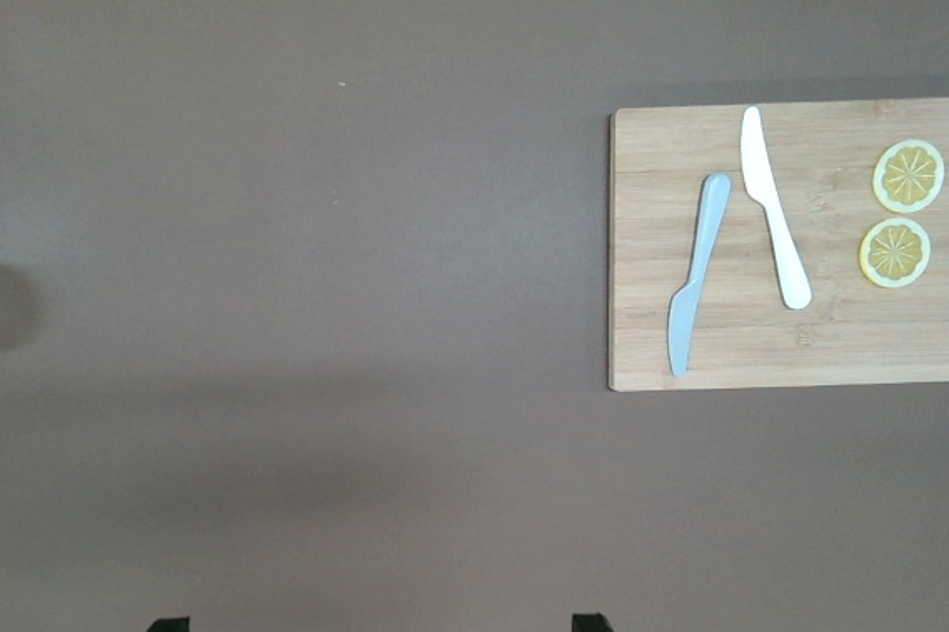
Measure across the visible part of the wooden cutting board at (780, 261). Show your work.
Actual size ≈ 24.2 cm
Edges: (777, 104), (783, 386)
Apparent size = sqrt((783 - 777)^2 + (386 - 104)^2) = 282 px
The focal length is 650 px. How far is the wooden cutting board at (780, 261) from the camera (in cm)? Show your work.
Distance = focal length * actual size / apparent size = 650 * 24.2 / 282 = 55.8 cm
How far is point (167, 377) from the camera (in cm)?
58.4
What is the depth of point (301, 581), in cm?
61.0
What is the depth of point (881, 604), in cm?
61.0
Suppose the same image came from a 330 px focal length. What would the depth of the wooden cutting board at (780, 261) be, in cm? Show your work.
Distance = focal length * actual size / apparent size = 330 * 24.2 / 282 = 28.3 cm
